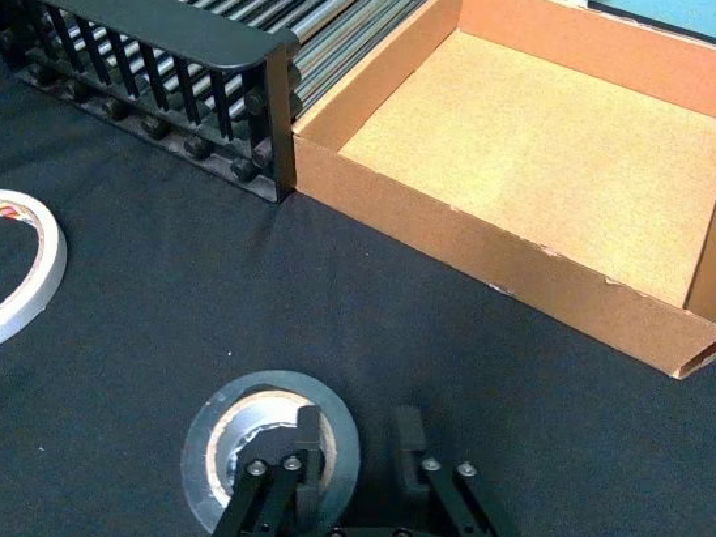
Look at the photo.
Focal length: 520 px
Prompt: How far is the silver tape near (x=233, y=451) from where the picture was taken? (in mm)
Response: 185 mm

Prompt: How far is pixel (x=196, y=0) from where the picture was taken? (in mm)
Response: 371 mm

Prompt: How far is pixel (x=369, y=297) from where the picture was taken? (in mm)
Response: 234 mm

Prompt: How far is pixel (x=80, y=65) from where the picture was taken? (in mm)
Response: 293 mm

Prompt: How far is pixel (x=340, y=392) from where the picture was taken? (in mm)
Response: 206 mm

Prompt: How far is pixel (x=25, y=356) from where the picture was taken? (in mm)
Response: 211 mm

